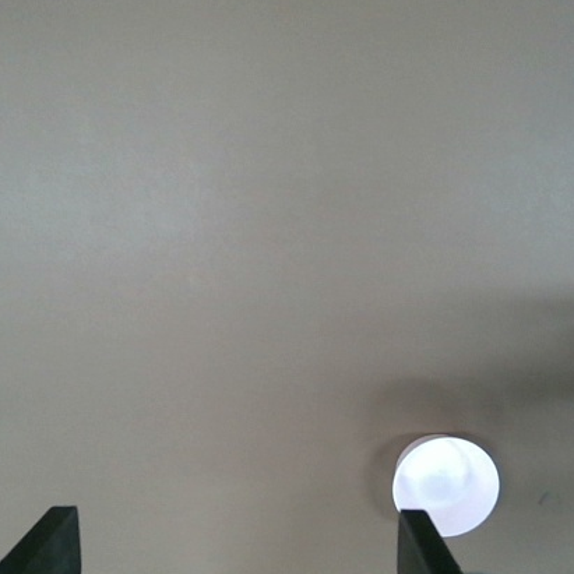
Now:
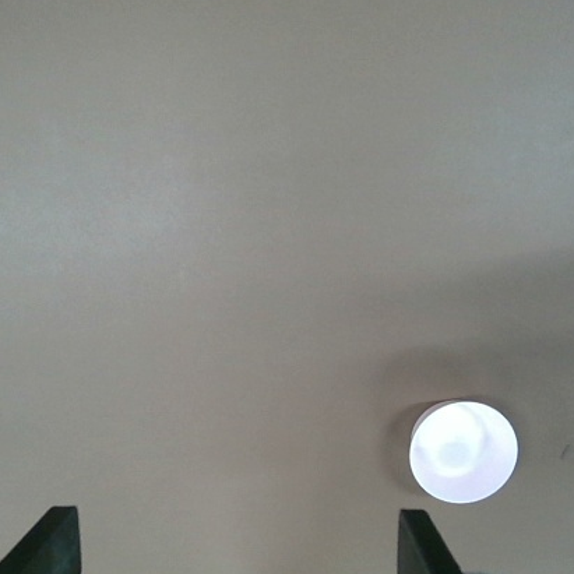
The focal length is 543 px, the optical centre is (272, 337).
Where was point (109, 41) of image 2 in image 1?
[150, 42]
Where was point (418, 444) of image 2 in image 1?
[402, 473]
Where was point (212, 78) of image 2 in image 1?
[247, 92]
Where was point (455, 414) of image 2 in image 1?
[442, 448]
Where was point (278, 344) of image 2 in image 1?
[278, 358]
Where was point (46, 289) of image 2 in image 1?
[56, 277]
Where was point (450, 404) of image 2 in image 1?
[438, 438]
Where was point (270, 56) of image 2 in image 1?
[305, 78]
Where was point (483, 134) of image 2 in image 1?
[502, 181]
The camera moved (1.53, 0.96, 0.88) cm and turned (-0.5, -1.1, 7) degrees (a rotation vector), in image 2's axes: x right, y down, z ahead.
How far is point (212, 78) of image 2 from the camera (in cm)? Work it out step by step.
In image 1: (247, 92)
Lens distortion: small
Without the rotation = (247, 92) rotated by (0.5, 1.1, -7) degrees = (227, 91)
Shift in x = 227 - 212 = 15 px
Pixels from centre = 227 - 272 = -45 px
Depth = (focal length · move right - pixels from centre · move ahead) / shift = (543 · 1.53 - (-45) · 0.88) / 15 = (830.79 - (-39.6)) / 15 = 870.39 / 15 = 58.0 cm
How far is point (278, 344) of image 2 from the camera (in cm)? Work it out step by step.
In image 1: (278, 358)
Lens distortion: small
Without the rotation = (278, 358) rotated by (0.5, 1.1, -7) degrees = (291, 352)
Shift in x = 291 - 278 = 13 px
Pixels from centre = 291 - 272 = 19 px
Depth = (focal length · move right - pixels from centre · move ahead) / shift = (543 · 1.53 - 19 · 0.88) / 13 = (830.79 - 16.72) / 13 = 814.07 / 13 = 62.6 cm
